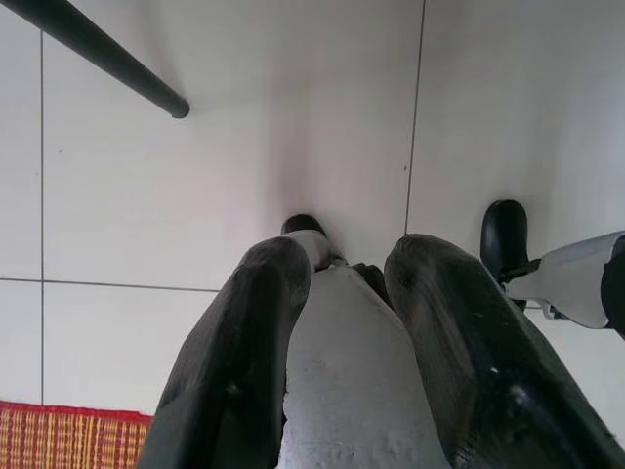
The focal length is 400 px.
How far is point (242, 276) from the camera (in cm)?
7.3
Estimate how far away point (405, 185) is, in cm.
64.5
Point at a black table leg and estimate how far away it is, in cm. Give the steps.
Pixel: (93, 51)
Endpoints: (91, 62), (108, 35)
Apparent size = sqrt((108 - 91)**2 + (62 - 35)**2) = 32 px
Real size ~ 3.1 cm
Distance from the camera = focal length * real size / apparent size = 400 * 3.1 / 32 = 38.8 cm
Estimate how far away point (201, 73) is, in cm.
62.6
